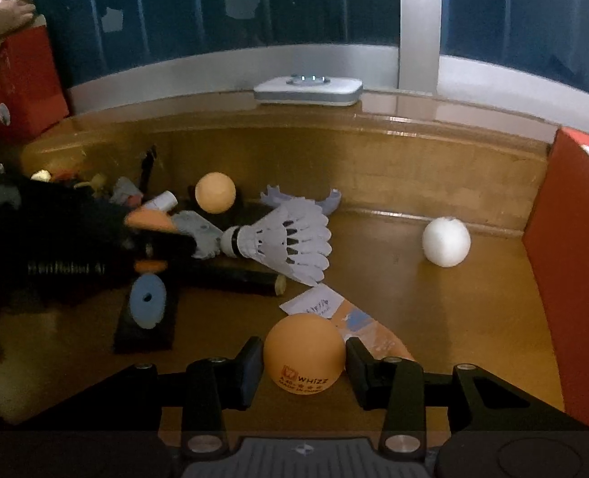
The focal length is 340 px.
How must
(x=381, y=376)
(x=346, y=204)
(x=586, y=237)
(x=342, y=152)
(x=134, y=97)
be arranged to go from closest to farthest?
(x=381, y=376) < (x=586, y=237) < (x=342, y=152) < (x=346, y=204) < (x=134, y=97)

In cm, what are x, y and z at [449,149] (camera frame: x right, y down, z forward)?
(13.1, -7.8, 25.9)

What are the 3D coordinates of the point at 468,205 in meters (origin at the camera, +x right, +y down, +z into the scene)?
(0.161, -0.033, 0.282)

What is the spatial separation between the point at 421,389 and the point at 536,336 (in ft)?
0.622

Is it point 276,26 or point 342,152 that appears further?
point 276,26

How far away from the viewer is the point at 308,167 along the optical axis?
30.8cm

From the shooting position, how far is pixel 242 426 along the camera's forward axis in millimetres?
170

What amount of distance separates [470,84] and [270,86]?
21.5 centimetres

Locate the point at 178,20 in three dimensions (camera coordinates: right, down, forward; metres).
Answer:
(-0.162, -0.307, 0.377)

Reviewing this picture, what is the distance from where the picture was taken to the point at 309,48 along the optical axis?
1.195 feet

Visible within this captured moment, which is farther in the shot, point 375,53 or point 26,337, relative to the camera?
point 375,53

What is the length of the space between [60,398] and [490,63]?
507 mm

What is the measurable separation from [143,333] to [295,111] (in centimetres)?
22.4

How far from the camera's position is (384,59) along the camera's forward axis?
346mm

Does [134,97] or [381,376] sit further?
[134,97]

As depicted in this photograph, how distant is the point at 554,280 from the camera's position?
0.671 ft

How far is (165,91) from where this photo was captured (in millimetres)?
445

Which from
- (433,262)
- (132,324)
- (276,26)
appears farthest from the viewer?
(276,26)

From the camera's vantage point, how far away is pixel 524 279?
23.8cm

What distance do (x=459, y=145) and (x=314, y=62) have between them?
21.6cm

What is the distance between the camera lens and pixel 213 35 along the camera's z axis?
38.4 centimetres

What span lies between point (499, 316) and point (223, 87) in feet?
1.376

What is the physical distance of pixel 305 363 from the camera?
0.125 metres
